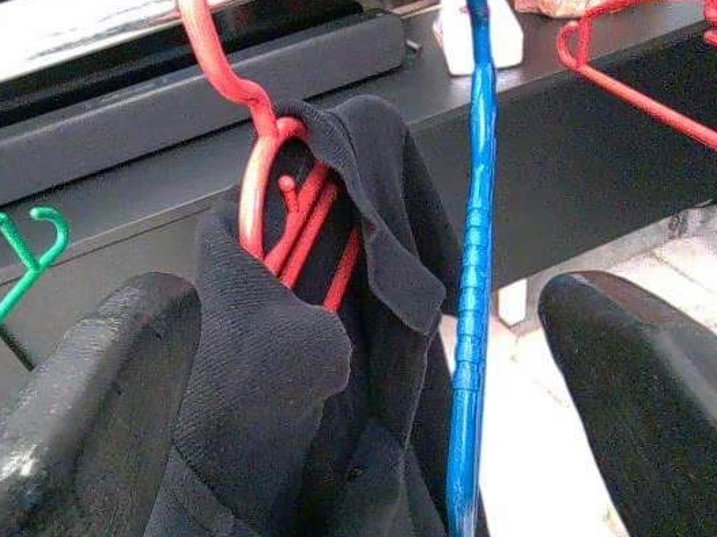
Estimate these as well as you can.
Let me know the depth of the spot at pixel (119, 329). 7.0cm from the camera.
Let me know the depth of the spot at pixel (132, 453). 6.9cm from the camera.
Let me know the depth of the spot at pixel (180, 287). 8.9cm from the camera.
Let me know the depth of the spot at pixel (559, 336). 9.8cm from the camera.
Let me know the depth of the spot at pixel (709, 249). 117.1cm from the camera.
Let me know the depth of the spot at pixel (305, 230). 21.3cm from the camera.
